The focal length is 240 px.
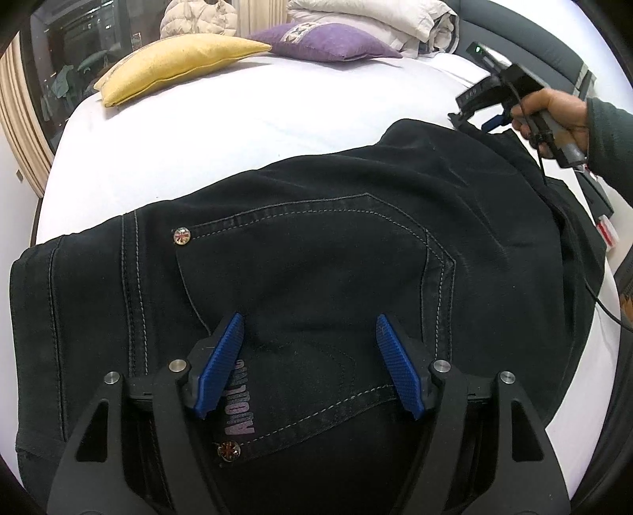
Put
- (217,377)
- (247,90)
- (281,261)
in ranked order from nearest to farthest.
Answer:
(217,377) < (281,261) < (247,90)

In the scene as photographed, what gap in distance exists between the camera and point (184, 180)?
199 mm

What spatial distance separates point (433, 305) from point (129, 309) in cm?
17.4

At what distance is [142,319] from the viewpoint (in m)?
0.11

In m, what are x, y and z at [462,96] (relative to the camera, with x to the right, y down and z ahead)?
(0.242, -0.264, 0.273)

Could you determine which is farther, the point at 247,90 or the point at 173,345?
the point at 247,90

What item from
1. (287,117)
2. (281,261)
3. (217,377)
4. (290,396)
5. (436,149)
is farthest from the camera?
(287,117)

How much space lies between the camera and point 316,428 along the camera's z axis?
0.286 feet

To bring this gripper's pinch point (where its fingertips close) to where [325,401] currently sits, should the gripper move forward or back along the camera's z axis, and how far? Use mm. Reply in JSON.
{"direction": "back", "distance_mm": 35}

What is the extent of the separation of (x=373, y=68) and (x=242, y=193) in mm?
738

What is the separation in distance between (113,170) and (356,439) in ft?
1.14

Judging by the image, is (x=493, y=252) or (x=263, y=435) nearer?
(x=263, y=435)

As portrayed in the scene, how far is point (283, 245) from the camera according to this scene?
133 millimetres

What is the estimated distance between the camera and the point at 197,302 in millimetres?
119

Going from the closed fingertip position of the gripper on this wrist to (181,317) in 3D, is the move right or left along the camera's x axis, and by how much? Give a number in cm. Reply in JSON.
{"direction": "left", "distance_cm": 7.0}

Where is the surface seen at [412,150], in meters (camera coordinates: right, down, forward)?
(0.095, -0.105, 0.203)

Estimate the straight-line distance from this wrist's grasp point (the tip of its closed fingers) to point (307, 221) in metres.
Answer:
0.06

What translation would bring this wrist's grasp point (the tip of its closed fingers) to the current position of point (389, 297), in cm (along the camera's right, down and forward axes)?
(4.4, -1.4, 0.1)

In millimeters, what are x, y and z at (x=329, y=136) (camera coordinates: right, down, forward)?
(20, -143, 255)

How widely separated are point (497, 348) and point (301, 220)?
152 millimetres

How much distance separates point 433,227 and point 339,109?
24.8 cm

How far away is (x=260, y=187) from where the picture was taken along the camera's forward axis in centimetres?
15.5

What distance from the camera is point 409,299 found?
13.2cm

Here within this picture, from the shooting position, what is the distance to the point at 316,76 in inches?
17.05

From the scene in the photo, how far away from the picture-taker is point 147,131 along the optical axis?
10.36 inches

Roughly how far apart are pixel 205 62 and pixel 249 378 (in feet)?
2.26

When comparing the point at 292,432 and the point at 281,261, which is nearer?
the point at 292,432
